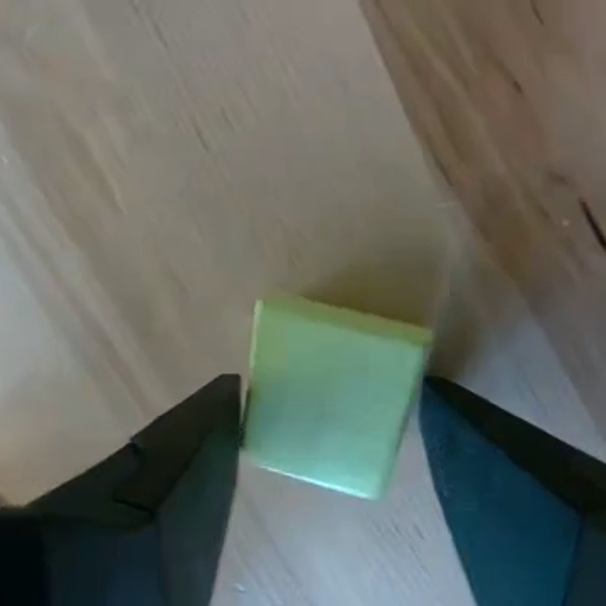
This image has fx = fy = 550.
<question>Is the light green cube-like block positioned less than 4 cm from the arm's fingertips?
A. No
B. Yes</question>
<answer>B.</answer>
